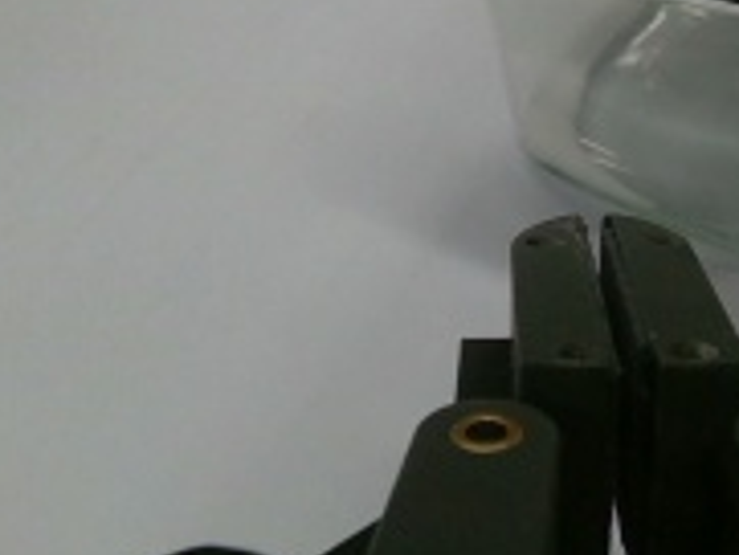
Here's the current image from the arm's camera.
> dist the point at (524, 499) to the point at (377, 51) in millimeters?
About 185 millimetres, straight-line.
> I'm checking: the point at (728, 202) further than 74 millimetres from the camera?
Yes.
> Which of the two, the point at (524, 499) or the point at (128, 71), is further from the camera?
It's the point at (128, 71).
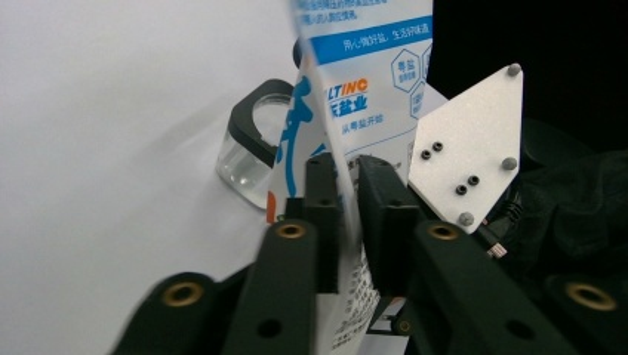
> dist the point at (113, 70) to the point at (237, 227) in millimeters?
About 197 millimetres, straight-line.
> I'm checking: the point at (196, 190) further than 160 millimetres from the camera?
Yes.
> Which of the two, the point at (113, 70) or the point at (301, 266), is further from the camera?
It's the point at (113, 70).
